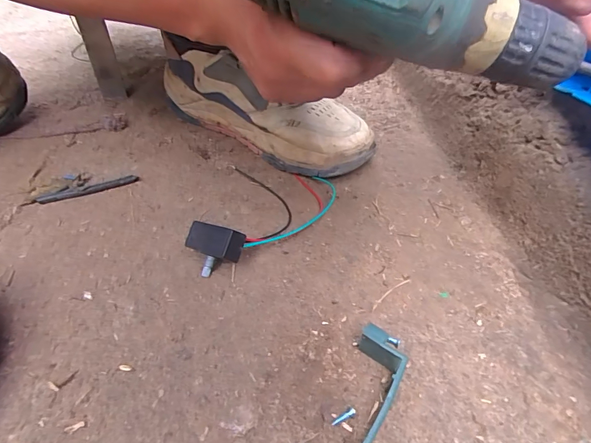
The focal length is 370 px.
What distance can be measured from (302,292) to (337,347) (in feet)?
0.17

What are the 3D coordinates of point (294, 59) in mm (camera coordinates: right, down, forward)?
(0, -93, 213)

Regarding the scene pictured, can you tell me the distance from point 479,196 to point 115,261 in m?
0.33

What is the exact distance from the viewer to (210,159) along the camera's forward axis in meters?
0.41

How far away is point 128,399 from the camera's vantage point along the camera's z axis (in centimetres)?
22.3

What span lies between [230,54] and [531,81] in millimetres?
266

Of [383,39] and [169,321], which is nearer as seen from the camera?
[383,39]

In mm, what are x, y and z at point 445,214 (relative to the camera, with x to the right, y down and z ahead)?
(146, -7, 357)

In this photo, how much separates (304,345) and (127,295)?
5.28 inches

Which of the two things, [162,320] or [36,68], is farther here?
[36,68]

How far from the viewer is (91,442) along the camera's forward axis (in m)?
0.21

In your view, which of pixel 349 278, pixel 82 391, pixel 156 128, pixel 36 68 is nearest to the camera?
pixel 82 391

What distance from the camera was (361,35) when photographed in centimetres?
19.0

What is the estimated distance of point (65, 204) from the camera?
340 millimetres

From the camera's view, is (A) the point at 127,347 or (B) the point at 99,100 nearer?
(A) the point at 127,347

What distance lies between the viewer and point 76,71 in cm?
54.8

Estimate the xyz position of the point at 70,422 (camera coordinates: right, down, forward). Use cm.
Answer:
(-12.6, 11.2, 21.2)

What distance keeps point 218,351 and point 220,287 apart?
52 millimetres

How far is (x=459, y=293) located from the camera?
292 millimetres

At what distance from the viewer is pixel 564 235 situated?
10.78 inches

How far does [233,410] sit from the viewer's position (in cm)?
22.1

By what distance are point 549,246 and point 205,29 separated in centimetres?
30.5

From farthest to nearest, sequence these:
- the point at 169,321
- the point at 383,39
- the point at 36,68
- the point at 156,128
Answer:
1. the point at 36,68
2. the point at 156,128
3. the point at 169,321
4. the point at 383,39
